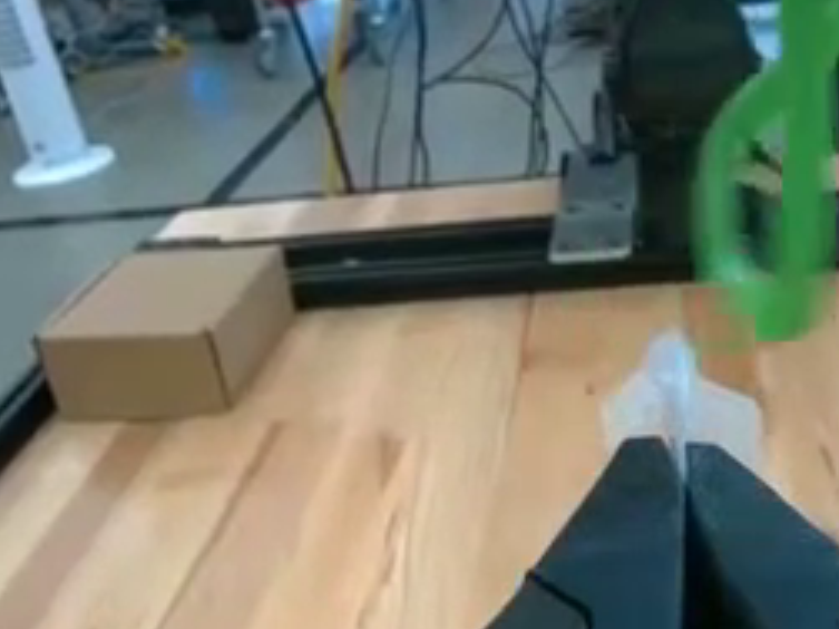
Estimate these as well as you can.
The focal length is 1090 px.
What's the depth of the cardboard box located at <155, 346> in this frame in millimeters? Answer: 575 mm
60 mm: is the cardboard box located at <155, 346> wider than that? Reply YES or NO. Answer: YES
